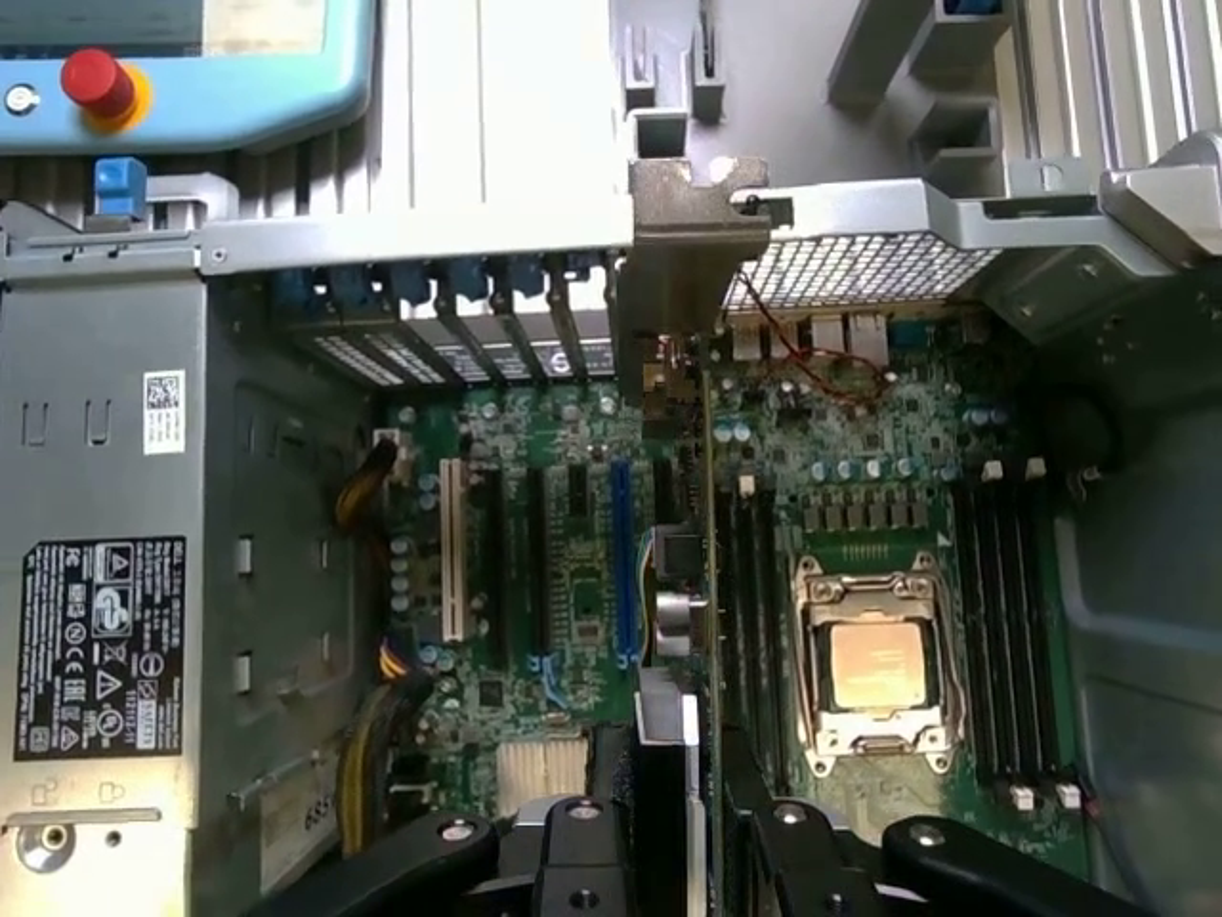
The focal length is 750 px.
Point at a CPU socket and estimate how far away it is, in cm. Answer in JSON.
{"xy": [875, 686], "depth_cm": 34.8}
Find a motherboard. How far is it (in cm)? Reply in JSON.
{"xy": [888, 577], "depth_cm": 35.6}
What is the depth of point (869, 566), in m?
0.361
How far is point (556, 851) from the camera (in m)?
0.088
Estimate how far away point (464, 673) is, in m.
0.362
